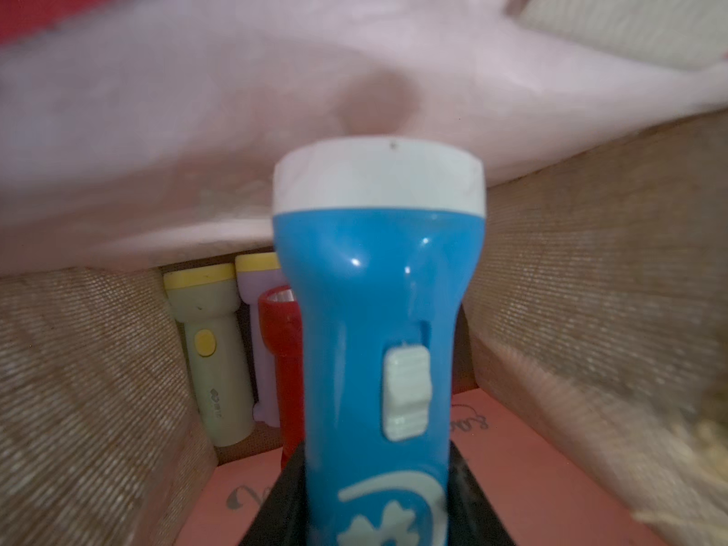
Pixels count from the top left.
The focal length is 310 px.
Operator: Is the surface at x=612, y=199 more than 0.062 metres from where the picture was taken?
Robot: yes
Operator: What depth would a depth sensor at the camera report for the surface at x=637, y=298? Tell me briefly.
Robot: Roughly 0.084 metres from the viewpoint.
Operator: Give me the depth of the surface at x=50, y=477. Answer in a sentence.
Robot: The surface at x=50, y=477 sits about 0.093 metres away.
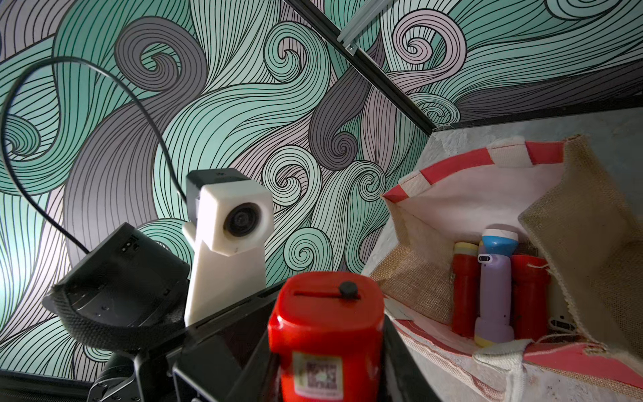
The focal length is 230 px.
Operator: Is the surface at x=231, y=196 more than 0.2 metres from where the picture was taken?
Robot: no
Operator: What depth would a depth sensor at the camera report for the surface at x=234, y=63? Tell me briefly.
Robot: Roughly 0.532 metres from the viewpoint.
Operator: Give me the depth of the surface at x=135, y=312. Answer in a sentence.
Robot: The surface at x=135, y=312 sits about 0.165 metres away.
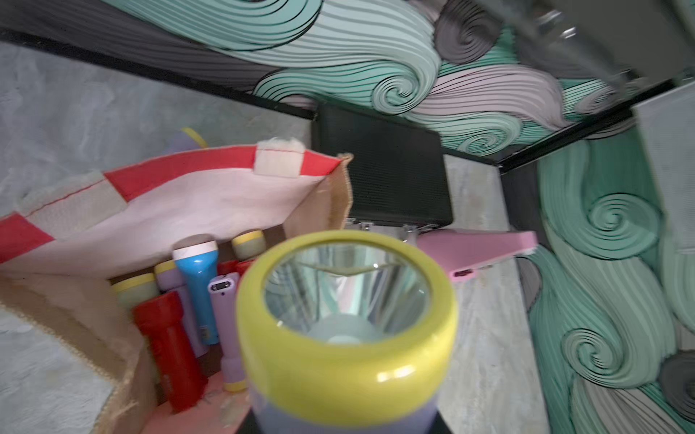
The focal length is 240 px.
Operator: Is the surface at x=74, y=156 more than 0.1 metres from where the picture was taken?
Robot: yes
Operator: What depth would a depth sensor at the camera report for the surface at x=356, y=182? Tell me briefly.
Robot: Roughly 0.438 metres from the viewpoint.
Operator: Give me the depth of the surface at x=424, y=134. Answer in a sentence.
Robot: The surface at x=424, y=134 sits about 0.536 metres away.
